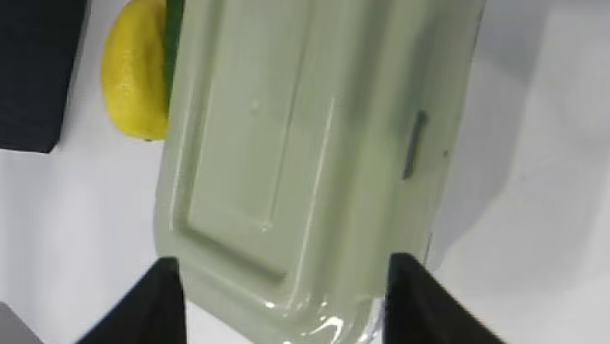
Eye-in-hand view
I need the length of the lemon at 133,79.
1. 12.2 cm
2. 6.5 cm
2
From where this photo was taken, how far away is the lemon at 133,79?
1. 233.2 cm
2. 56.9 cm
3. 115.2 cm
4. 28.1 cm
4
